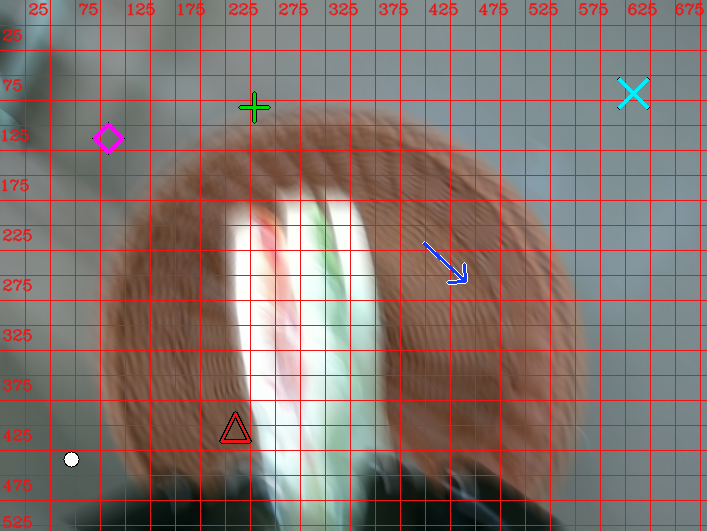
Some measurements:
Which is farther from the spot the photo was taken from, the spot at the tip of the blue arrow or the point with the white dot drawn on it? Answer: point with the white dot drawn on it
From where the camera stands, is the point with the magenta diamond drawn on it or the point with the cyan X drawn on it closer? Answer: point with the cyan X drawn on it
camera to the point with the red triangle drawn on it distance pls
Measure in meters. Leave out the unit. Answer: 0.314
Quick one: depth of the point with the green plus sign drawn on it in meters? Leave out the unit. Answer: 0.321
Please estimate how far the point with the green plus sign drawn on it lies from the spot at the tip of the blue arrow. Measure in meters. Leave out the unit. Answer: 0.193
